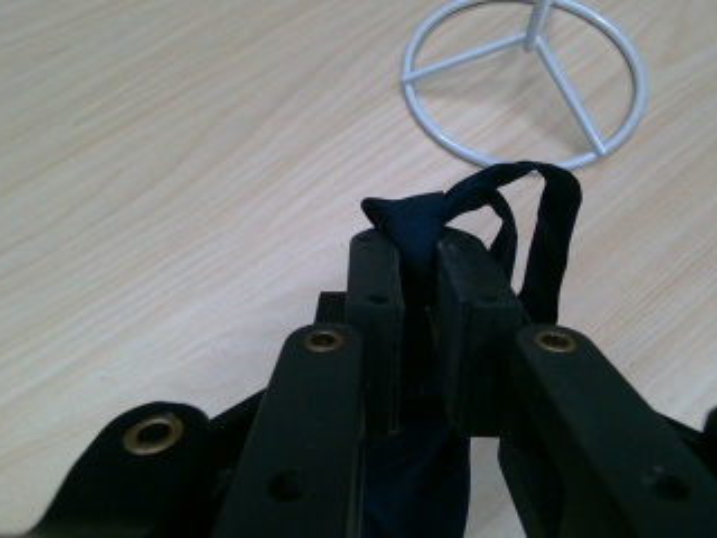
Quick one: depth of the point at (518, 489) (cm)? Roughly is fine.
8
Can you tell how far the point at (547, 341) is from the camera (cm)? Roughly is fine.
8
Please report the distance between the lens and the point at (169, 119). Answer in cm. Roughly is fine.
29
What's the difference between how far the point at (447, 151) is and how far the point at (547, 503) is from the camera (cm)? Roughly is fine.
20
